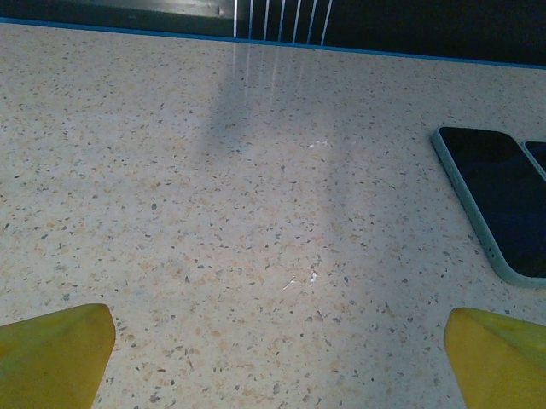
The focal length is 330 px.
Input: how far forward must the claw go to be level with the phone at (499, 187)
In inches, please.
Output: ~6.4 in
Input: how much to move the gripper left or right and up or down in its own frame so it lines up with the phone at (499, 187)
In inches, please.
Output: right by 6.5 in and down by 1.1 in
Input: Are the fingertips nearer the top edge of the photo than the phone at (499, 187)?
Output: no
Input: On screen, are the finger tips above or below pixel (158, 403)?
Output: above
